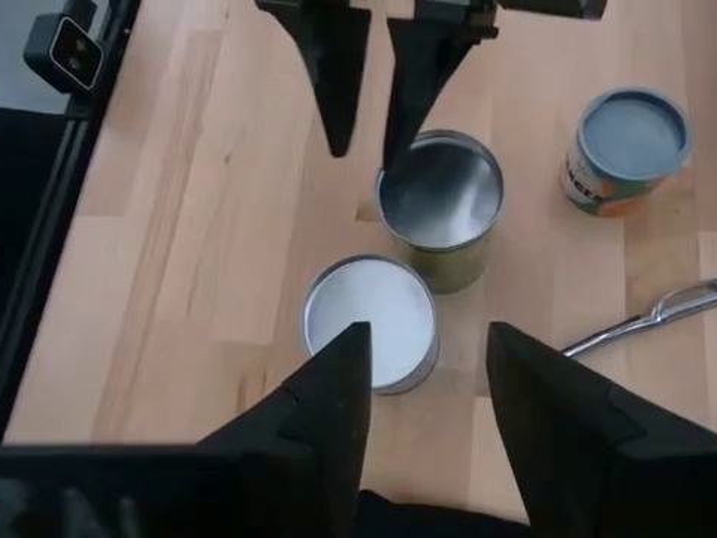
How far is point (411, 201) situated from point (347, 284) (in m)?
0.055

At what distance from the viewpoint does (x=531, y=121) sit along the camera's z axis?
36.0cm

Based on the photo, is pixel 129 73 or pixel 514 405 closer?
pixel 514 405

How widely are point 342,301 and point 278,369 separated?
11.6cm

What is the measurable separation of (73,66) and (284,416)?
1.464 feet

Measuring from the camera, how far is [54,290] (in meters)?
0.386

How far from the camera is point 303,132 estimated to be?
39.0 cm

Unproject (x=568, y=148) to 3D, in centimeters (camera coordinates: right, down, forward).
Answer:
(15.5, -8.8, 34.9)

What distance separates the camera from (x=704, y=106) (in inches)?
13.41

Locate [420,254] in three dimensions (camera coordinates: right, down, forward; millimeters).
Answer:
(33, -7, 256)

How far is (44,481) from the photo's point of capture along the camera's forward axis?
0.035 m

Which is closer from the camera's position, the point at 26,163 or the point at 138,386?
the point at 138,386

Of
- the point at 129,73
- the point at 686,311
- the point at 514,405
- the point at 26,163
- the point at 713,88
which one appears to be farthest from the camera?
the point at 26,163

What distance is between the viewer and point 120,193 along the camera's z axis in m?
0.402

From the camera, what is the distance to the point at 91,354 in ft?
1.195

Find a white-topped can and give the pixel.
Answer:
(369,314)

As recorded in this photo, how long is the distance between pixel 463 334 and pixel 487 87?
0.640 ft

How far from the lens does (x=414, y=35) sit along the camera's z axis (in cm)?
19.6
